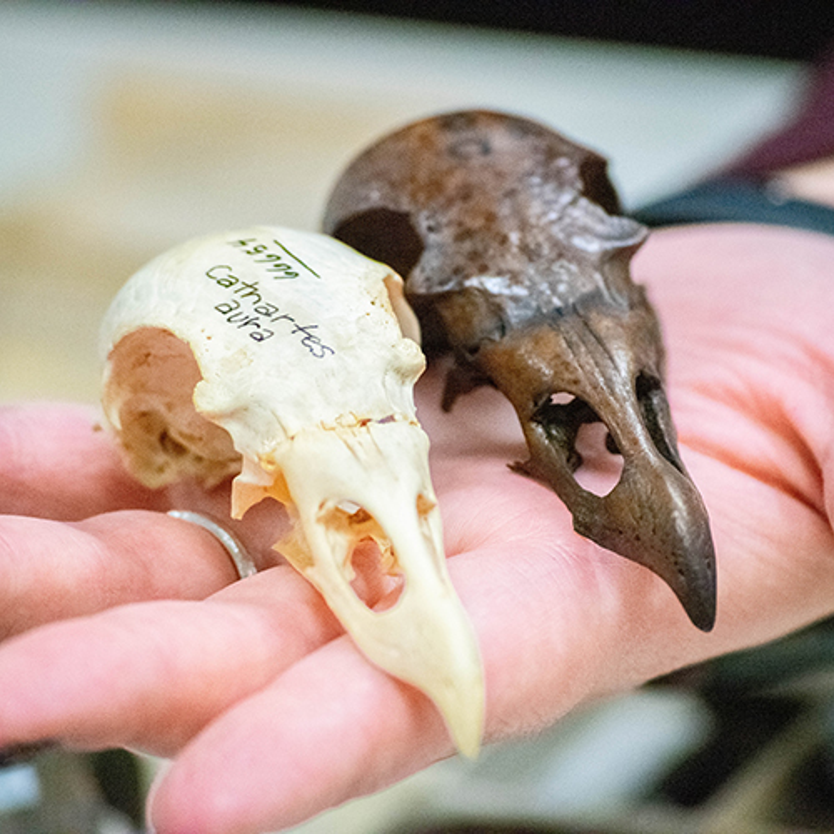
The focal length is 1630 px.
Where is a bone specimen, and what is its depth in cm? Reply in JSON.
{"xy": [302, 432], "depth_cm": 21.2}
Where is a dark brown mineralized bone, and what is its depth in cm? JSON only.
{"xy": [539, 317], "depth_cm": 23.6}
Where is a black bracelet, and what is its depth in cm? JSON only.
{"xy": [833, 226], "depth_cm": 29.5}
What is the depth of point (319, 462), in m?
0.210
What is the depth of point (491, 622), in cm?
20.2
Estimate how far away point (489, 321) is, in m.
0.238
